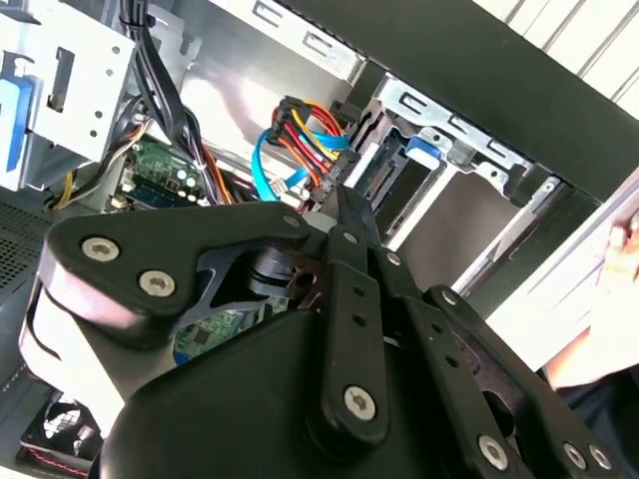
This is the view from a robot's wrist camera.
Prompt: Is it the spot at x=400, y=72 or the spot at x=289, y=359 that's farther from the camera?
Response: the spot at x=400, y=72

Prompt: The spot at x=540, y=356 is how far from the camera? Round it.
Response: 47 cm

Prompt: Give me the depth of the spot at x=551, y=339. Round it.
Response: 46 cm

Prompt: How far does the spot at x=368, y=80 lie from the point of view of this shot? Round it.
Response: 16 cm

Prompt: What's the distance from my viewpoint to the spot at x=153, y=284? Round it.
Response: 7 cm

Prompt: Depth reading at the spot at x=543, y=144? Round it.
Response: 17 cm

